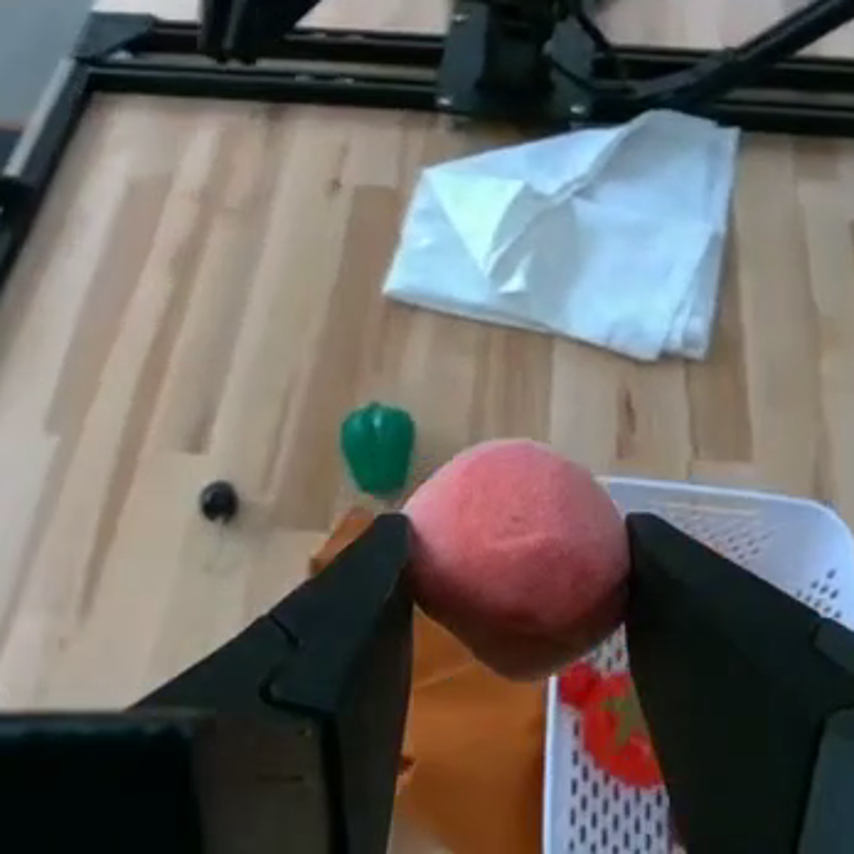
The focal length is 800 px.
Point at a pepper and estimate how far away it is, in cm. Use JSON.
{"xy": [380, 424], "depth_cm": 48.6}
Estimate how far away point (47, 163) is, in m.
0.64
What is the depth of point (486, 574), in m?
0.10
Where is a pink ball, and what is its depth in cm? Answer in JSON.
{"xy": [520, 535], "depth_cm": 9.7}
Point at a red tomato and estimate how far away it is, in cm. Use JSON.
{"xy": [618, 751], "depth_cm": 39.0}
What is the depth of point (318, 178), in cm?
64.0
